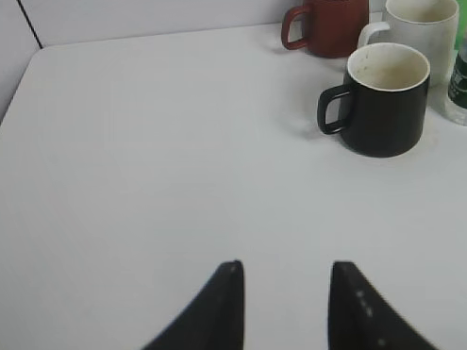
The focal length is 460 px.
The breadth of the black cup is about 10.1 centimeters.
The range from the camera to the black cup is 43.3 centimeters.
